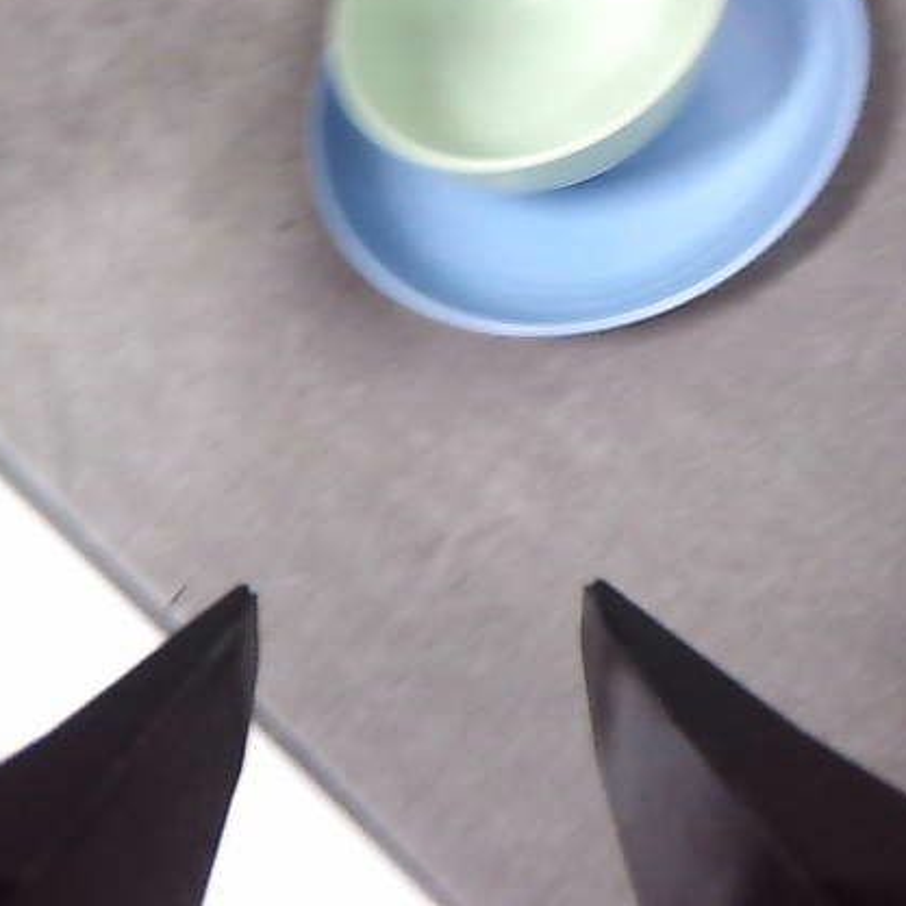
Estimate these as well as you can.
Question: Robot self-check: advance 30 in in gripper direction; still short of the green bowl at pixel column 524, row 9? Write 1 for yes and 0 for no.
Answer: 0

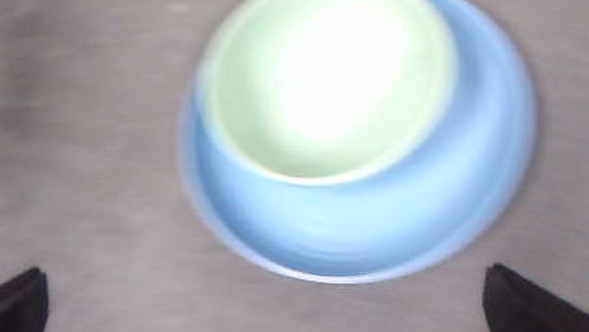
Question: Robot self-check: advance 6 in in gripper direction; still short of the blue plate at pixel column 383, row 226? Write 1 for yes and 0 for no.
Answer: 1

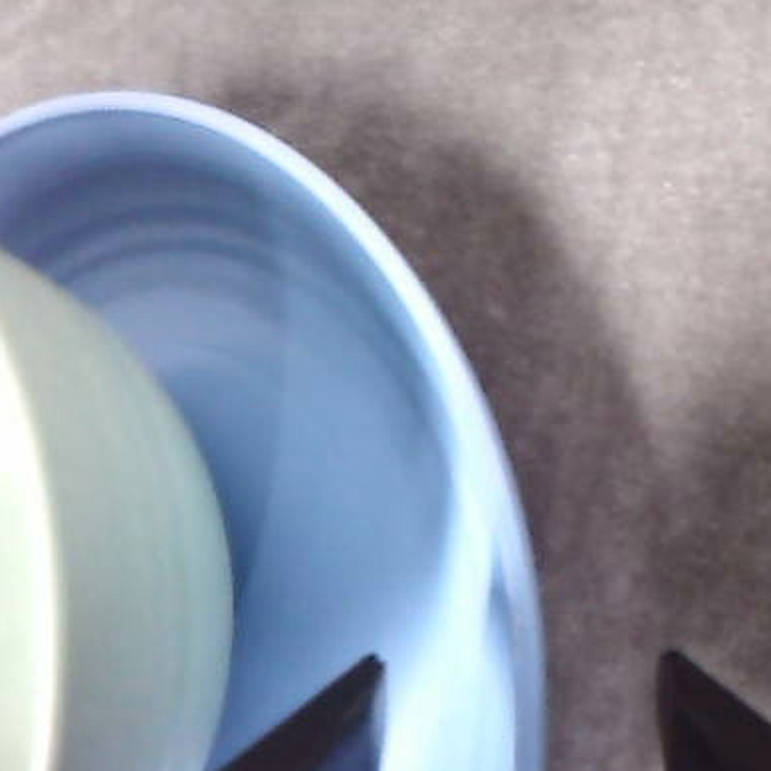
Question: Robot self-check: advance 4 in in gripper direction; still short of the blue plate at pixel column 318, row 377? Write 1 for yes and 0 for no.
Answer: 0

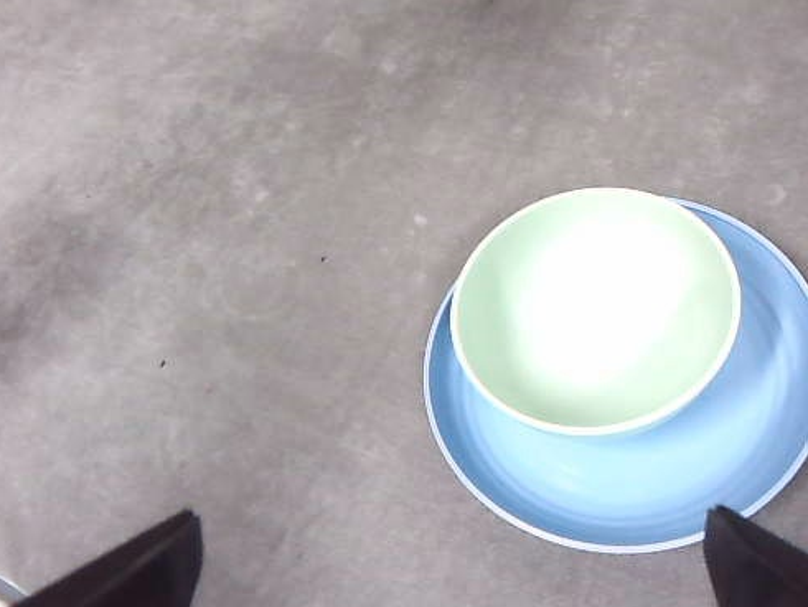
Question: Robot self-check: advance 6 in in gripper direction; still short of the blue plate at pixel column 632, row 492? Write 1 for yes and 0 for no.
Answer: 1

